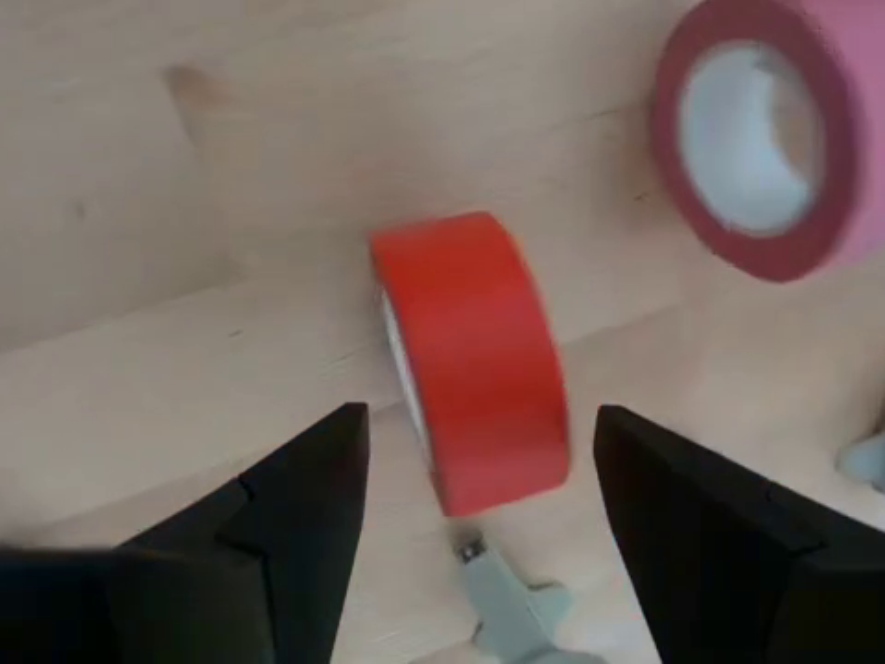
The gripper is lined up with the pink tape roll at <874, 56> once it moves 6 centimetres to the right and 6 centimetres up.
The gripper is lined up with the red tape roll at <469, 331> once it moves 0 centimetres to the left and 2 centimetres up.
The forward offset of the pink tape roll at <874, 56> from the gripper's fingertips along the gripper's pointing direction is 1 centimetre.
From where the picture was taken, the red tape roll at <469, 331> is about 10 centimetres away.
